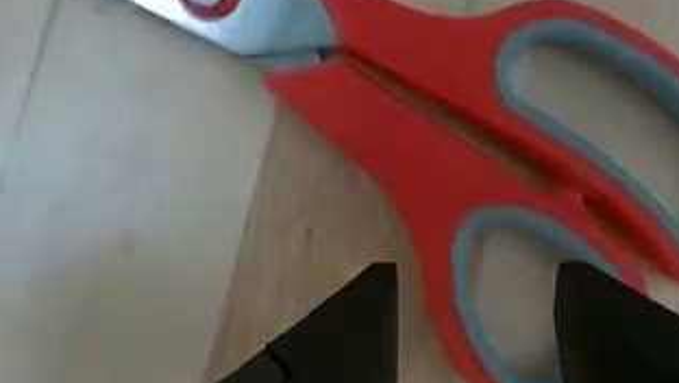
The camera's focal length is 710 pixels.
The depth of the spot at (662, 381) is 0.068 m.
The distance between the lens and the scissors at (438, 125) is 0.129 m.
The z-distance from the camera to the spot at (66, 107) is 0.133 m.
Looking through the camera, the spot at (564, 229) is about 0.130 m away.
